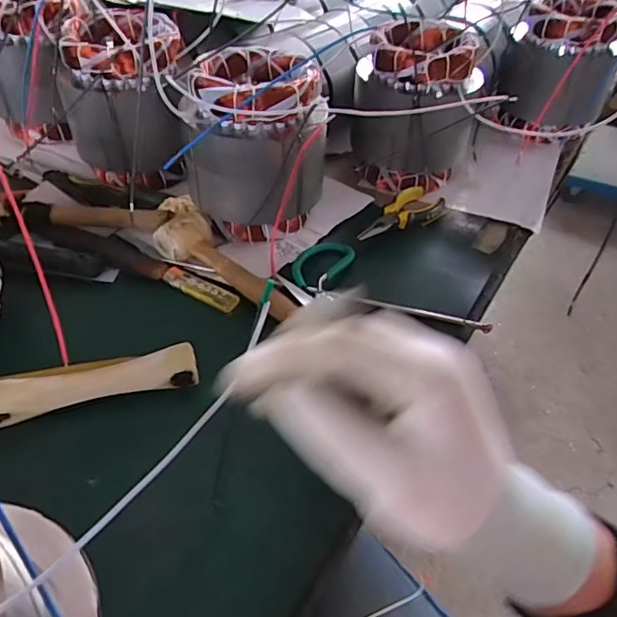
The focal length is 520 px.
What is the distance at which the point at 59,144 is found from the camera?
2.401ft

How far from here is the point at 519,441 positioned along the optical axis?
1403 mm

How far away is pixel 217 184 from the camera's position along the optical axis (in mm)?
570

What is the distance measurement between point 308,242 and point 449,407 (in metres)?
0.437

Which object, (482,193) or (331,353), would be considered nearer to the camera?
(331,353)

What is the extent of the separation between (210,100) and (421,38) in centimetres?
33.8

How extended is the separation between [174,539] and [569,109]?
0.757 m

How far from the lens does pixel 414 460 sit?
20.6 cm

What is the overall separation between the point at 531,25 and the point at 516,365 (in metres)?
1.046

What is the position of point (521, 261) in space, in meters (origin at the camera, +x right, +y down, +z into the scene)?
(0.859, -0.191, 2.087)

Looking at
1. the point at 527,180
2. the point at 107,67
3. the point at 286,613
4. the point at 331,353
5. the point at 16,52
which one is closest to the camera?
the point at 331,353

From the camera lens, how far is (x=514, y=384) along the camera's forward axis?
5.181 feet

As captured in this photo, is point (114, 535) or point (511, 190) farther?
point (511, 190)

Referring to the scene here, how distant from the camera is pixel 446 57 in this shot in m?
0.594

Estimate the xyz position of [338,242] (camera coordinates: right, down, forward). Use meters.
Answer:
(0.036, -0.080, 0.622)

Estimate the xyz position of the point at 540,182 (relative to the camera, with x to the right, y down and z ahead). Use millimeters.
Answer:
(332, -179, 737)

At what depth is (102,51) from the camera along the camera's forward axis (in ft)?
1.821

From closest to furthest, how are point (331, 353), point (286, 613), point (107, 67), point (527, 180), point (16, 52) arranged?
point (331, 353) < point (286, 613) < point (107, 67) < point (16, 52) < point (527, 180)

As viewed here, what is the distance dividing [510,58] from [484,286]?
46.2cm

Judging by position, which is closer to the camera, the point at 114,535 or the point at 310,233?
the point at 114,535

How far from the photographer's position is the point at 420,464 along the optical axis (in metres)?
0.206

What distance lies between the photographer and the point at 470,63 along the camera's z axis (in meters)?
0.615

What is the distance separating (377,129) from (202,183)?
24.9 cm
